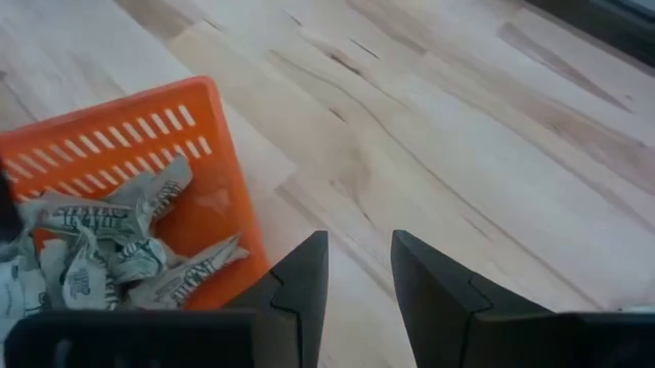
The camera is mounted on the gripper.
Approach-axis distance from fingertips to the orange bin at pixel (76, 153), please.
6.6 centimetres
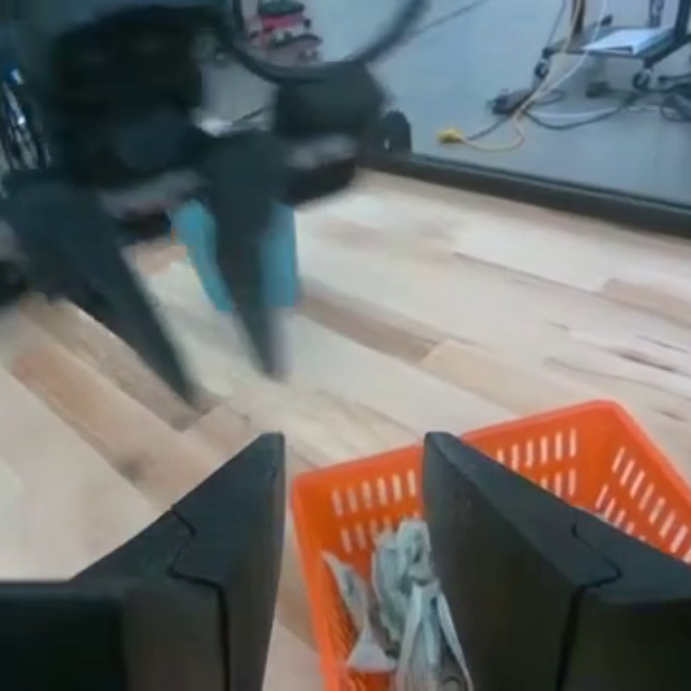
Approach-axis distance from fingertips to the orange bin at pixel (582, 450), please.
16.0 centimetres
